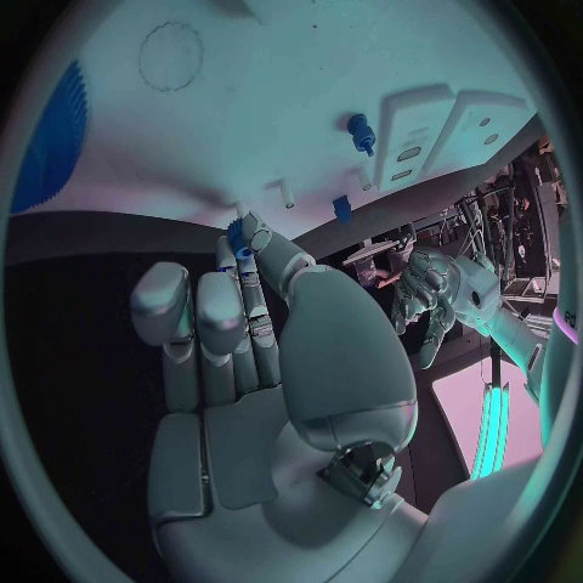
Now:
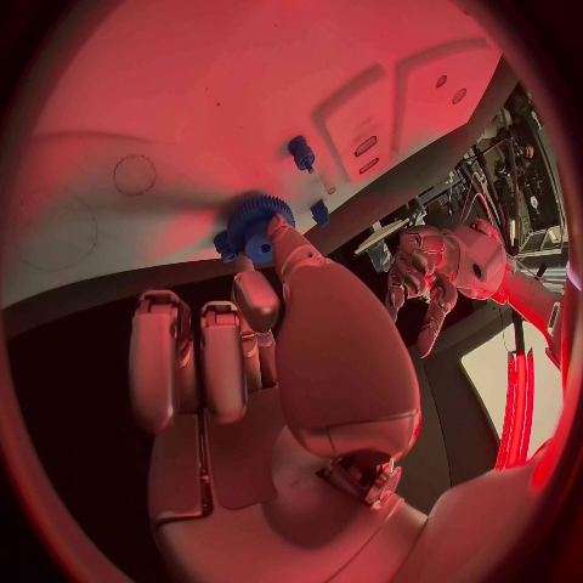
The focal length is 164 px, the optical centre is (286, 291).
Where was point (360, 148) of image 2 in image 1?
[404, 154]
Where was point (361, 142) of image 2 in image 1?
[407, 148]
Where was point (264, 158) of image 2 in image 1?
[322, 121]
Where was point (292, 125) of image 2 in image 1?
[362, 100]
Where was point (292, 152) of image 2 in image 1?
[350, 130]
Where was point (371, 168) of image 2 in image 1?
[401, 178]
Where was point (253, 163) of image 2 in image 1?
[310, 120]
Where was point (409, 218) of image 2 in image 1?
[400, 240]
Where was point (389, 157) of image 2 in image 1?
[418, 173]
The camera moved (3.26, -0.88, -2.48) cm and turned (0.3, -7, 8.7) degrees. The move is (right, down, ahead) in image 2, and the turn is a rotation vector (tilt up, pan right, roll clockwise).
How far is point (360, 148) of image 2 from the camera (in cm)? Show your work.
Same point in image 1: (404, 154)
Lens distortion: too large to triangulate
Depth ~ 11.3 cm
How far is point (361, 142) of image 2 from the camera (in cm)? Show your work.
Same point in image 1: (407, 148)
Lens distortion: too large to triangulate
Depth ~ 10.6 cm
